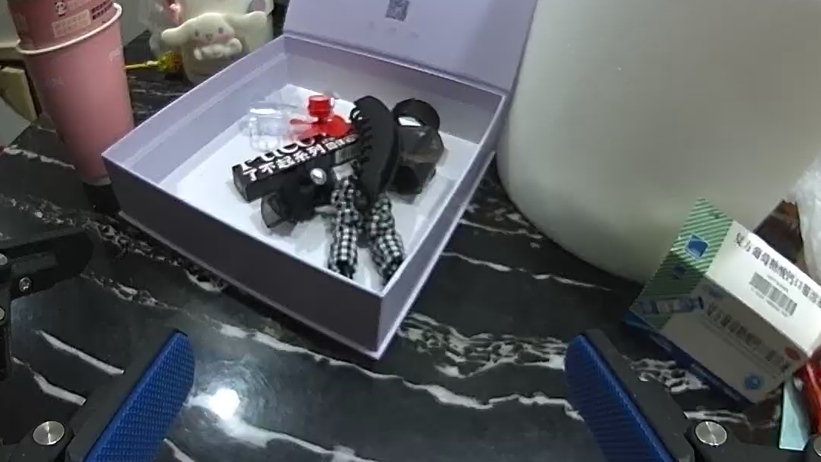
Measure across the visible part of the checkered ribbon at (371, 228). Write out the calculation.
Real size ≈ 4.1 cm
Opposite edges: (332, 227), (396, 230)
Apparent size = √((396 - 332)² + (230 - 227)²) = 64 px
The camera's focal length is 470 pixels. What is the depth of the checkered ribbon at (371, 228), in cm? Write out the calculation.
Depth = focal length × real size / apparent size = 470 × 4.1 / 64 = 30.1 cm
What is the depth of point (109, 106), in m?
0.308
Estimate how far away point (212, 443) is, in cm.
21.0
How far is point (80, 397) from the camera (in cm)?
21.5
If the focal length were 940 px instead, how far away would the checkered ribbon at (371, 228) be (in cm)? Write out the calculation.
Depth = focal length × real size / apparent size = 940 × 4.1 / 64 = 60.2 cm
